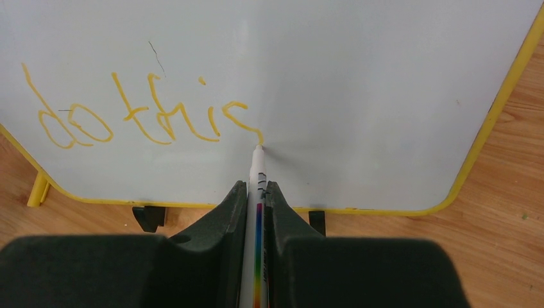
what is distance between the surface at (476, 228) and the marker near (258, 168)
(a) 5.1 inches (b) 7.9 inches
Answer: b
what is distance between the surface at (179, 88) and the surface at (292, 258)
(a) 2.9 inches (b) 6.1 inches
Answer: b
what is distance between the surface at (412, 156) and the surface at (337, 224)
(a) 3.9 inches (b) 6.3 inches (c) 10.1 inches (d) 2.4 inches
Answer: a
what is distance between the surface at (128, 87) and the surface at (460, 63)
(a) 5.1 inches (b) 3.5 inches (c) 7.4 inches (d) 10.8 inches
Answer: c
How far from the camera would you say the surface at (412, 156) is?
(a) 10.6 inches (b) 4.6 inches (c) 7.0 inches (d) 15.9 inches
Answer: c
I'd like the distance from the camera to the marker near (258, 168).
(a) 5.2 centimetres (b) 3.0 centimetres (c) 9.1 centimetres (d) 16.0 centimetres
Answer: d
